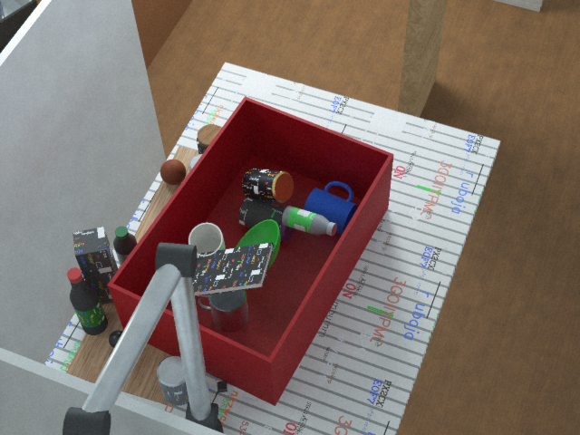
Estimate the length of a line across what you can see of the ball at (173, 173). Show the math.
Real span ≈ 6.2 cm
Edges: (173, 159), (173, 184)
Apparent span = 184 - 159 = 25 px
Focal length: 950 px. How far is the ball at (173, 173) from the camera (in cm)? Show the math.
Depth = focal length · real span / apparent span = 950 · 6.2 / 25 = 235.6 cm
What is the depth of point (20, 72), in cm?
223.6
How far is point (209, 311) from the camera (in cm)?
223.5
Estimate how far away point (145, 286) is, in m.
2.197
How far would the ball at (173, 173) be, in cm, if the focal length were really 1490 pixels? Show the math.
Depth = focal length · real span / apparent span = 1490 · 6.2 / 25 = 369.5 cm
